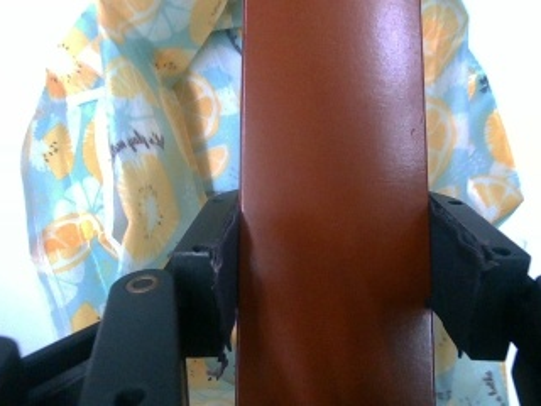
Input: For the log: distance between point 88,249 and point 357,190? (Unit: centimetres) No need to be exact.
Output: 17 centimetres
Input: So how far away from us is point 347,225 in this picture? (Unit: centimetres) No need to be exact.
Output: 8 centimetres
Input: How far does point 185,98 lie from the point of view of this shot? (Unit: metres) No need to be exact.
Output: 0.23 metres
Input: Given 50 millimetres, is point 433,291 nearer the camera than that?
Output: no
